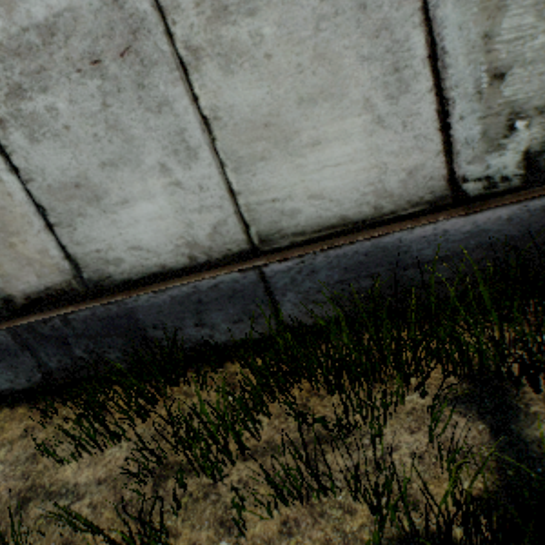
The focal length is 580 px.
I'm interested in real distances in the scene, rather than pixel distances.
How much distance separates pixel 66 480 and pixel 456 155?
3.22 meters

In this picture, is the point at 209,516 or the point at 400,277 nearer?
the point at 209,516

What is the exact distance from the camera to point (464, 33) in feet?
9.62

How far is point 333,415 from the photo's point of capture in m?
3.72

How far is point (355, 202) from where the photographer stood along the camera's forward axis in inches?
138

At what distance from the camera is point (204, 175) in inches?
132

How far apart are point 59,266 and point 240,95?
5.53 feet

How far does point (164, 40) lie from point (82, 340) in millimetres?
2246

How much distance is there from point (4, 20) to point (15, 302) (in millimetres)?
1944

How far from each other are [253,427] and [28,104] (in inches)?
91.1

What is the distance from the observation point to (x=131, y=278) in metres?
3.83

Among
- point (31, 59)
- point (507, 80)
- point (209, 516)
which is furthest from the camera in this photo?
point (209, 516)

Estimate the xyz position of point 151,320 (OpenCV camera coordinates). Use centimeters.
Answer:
(-85, 33, 401)

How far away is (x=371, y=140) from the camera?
3.27m

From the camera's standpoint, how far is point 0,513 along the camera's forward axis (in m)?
3.82

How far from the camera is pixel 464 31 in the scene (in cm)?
293

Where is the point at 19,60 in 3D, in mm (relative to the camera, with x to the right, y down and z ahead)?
(-1349, -1129, 2895)

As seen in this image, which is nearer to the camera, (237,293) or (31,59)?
(31,59)

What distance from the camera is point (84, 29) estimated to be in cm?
282

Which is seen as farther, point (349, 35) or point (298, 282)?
point (298, 282)

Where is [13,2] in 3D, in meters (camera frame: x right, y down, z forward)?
(-1.30, -1.36, 2.72)

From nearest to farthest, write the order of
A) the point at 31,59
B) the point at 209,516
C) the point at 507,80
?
the point at 31,59
the point at 507,80
the point at 209,516

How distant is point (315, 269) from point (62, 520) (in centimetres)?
213
